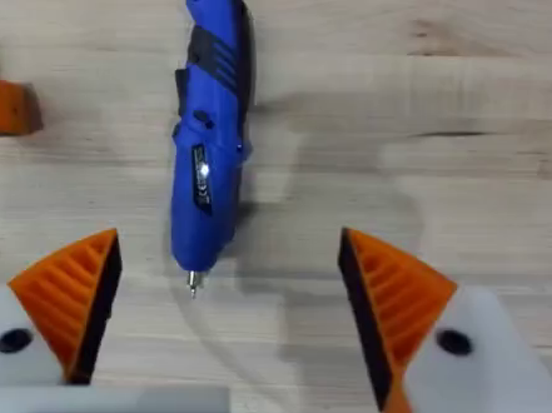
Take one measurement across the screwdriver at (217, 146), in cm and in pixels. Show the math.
Real span ≈ 5.3 cm
Endpoints: (175, 145), (247, 148)
Span in the image = √((247 - 175)² + (148 - 145)²) = 72 px
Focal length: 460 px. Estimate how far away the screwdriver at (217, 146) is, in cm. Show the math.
Depth = focal length × real span / span in the image = 460 × 5.3 / 72 = 33.9 cm
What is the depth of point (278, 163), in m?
0.367
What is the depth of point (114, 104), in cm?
36.6
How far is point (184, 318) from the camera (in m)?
0.391
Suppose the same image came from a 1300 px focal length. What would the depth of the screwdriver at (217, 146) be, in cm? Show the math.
Depth = focal length × real span / span in the image = 1300 × 5.3 / 72 = 95.7 cm
